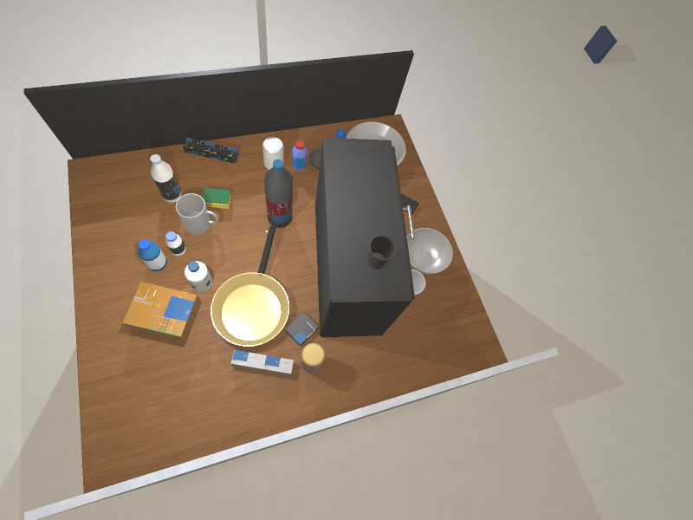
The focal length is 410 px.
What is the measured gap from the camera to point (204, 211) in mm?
1323

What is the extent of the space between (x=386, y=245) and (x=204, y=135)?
1006 mm

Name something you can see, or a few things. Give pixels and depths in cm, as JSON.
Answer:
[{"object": "pan", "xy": [250, 305], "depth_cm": 132.6}, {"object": "can", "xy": [272, 151], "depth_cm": 145.4}, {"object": "bottle", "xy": [152, 255], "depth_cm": 124.6}]

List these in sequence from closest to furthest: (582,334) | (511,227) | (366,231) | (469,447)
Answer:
1. (366,231)
2. (469,447)
3. (582,334)
4. (511,227)

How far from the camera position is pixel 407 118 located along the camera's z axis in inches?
109.72

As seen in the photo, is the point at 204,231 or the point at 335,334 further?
the point at 204,231

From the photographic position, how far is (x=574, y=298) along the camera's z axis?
2.387 m

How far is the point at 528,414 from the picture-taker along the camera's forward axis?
6.817 ft

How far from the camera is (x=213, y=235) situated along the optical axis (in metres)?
1.413

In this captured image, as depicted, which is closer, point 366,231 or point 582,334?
point 366,231

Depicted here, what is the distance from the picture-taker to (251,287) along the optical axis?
1351 mm

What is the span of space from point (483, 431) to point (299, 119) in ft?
5.565

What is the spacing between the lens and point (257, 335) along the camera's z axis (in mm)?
1289

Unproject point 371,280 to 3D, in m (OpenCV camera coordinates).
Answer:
(0.062, 0.051, 1.030)

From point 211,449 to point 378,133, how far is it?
1281 millimetres

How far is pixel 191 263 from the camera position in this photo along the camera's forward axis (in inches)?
47.98

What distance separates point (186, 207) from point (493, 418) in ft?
5.669

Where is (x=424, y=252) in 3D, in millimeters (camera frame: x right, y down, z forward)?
(281, -27, 1490)
